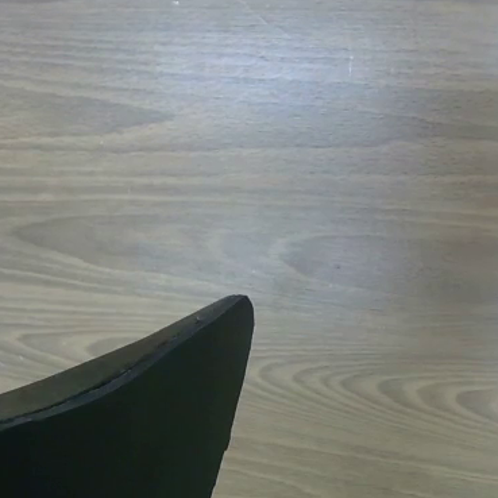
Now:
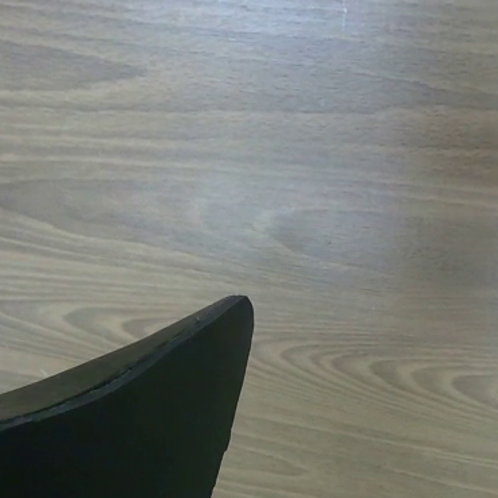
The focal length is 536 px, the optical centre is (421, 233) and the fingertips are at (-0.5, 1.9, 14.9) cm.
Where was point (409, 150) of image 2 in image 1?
[410, 178]
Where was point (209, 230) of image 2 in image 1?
[227, 258]
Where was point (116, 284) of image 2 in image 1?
[138, 313]
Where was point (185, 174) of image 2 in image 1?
[206, 207]
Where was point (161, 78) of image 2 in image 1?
[187, 122]
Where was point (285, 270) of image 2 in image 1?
[297, 294]
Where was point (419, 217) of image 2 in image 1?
[420, 240]
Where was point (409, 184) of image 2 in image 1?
[411, 209]
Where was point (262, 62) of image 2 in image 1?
[278, 104]
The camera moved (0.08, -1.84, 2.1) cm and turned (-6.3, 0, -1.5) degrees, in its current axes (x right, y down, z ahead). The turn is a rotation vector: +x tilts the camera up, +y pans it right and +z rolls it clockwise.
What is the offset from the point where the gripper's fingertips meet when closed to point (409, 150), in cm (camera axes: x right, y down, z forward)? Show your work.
In image 1: (410, 178)
Lens distortion: small
Corrected for the turn = (410, 178) rotated by (6.3, 0, 1.5) degrees = (412, 117)
Shift in y = 117 - 150 = -33 px
Pixels from centre = 117 - 233 = -116 px
Depth = (focal length * move down - pixels from centre * move ahead) / shift = (536 * (-1.84) - (-116) * 2.1) / (-33) = (-986.24 - (-243.6)) / (-33) = -742.64 / (-33) = 22.5 cm
Right of the camera = (x - centre x) * depth / focal length = (409 - 421) * 22.5 / 536 = -0.5 cm
Down from the camera = (y - centre y) * depth / focal length = (150 - 233) * 22.5 / 536 = -3.5 cm
From the fingertips = (right, down, depth) - fingertips = (-0.5, -3.5, 22.5) - (-0.5, 1.9, 14.9) = (0.0, -5.4, 7.6) cm
Would closing now pinch that exact spot? no
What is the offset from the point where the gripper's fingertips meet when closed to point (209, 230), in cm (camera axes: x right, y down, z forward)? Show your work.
In image 1: (227, 258)
Lens distortion: small
Corrected for the turn = (227, 258) rotated by (6.3, 0, 1.5) degrees = (227, 194)
Shift in y = 194 - 230 = -36 px
Pixels from centre = 194 - 233 = -39 px
Depth = (focal length * move down - pixels from centre * move ahead) / shift = (536 * (-1.84) - (-39) * 2.1) / (-36) = (-986.24 - (-81.9)) / (-36) = -904.34 / (-36) = 25.1 cm
Right of the camera = (x - centre x) * depth / focal length = (209 - 421) * 25.1 / 536 = -9.9 cm
Down from the camera = (y - centre y) * depth / focal length = (230 - 233) * 25.1 / 536 = -0.1 cm
From the fingertips = (right, down, depth) - fingertips = (-9.9, -0.1, 25.1) - (-0.5, 1.9, 14.9) = (-9.4, -2.0, 10.2) cm
Would closing now pinch that exact spot? no
